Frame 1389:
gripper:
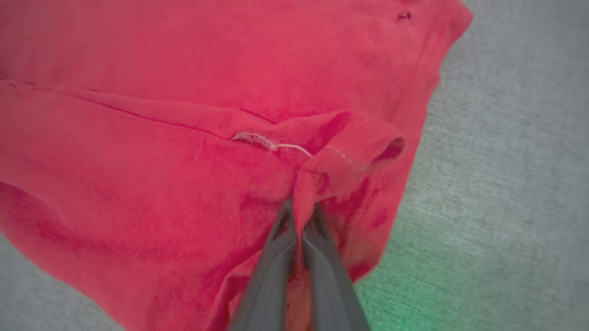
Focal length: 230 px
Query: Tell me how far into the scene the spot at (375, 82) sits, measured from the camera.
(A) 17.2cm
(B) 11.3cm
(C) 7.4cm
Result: (B) 11.3cm
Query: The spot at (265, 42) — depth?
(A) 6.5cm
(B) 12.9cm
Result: (B) 12.9cm
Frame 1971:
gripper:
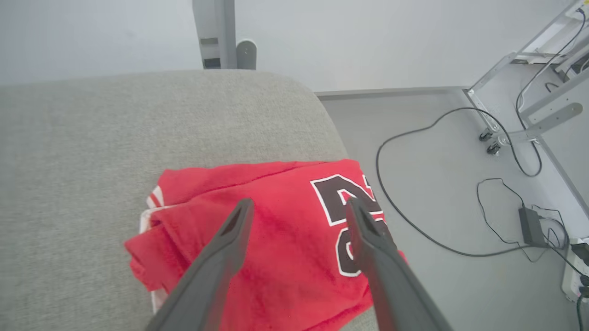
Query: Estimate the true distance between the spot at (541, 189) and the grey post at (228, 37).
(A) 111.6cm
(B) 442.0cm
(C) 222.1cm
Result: (A) 111.6cm
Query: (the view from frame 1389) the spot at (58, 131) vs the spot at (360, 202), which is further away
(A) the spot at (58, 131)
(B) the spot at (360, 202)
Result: (A) the spot at (58, 131)
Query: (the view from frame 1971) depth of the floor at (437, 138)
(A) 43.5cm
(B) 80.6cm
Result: (B) 80.6cm
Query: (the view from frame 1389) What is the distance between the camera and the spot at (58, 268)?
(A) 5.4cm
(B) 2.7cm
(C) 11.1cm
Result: (C) 11.1cm
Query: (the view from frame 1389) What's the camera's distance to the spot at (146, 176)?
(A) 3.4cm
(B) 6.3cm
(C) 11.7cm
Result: (C) 11.7cm
